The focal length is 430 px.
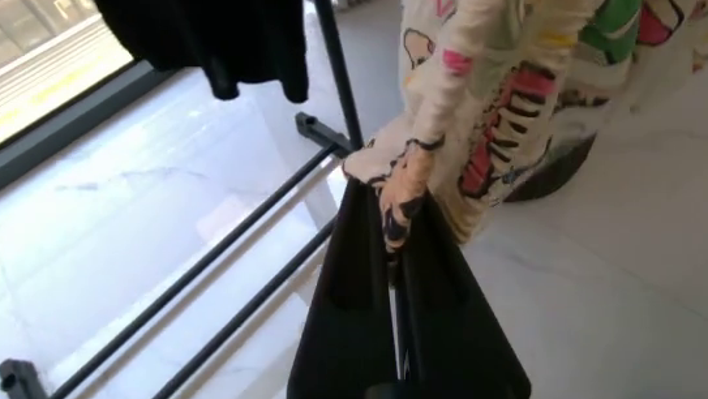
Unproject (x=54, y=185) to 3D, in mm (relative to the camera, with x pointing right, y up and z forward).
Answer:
(-693, 32, 969)

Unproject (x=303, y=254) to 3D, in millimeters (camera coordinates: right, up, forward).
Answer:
(-95, -104, 804)

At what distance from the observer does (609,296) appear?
0.68m

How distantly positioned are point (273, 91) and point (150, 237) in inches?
17.78

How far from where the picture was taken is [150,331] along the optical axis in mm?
764

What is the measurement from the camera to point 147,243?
0.86 metres

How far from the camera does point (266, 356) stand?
28.37 inches

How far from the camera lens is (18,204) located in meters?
0.95

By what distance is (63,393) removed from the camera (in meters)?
0.71

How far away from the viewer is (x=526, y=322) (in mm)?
673

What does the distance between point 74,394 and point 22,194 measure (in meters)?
0.51

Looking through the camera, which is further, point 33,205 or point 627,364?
point 33,205

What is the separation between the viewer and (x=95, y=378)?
728mm

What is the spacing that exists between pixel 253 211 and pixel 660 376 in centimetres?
71.7

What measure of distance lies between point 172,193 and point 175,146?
0.13 meters

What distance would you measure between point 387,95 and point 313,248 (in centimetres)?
40.9

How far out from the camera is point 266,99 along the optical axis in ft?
3.41

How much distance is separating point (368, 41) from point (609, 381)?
2.926 ft

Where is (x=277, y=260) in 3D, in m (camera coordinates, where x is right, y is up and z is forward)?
(-0.145, -0.115, 0.811)
